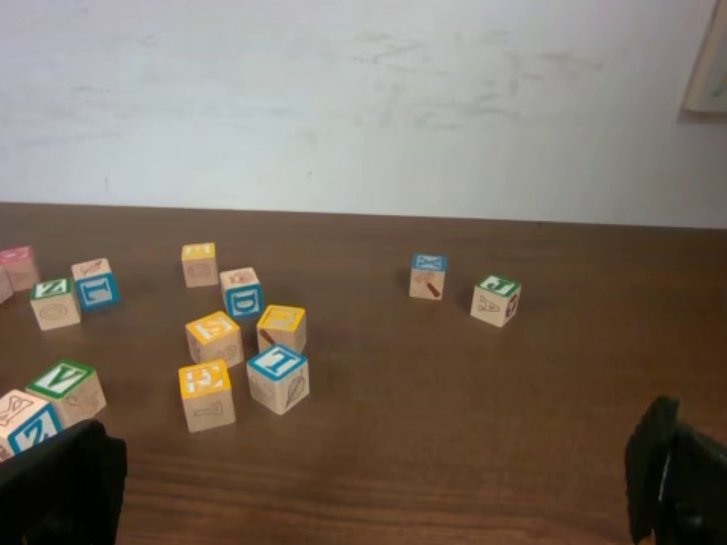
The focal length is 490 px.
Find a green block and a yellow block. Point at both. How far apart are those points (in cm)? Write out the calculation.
Green block: at (62, 377), depth ≈ 31.6 cm
Yellow block: at (205, 379), depth ≈ 31.7 cm
Difference across the image ≈ 9.2 cm
Depth difference = 31.7 − 31.6 = 0.1 cm
Total distance = √(difference across the image² + depth difference²) = √(9.2² + 0.1²) = 9.2 cm
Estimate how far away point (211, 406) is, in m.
0.312
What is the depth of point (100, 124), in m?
0.594
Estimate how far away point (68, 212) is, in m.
0.628
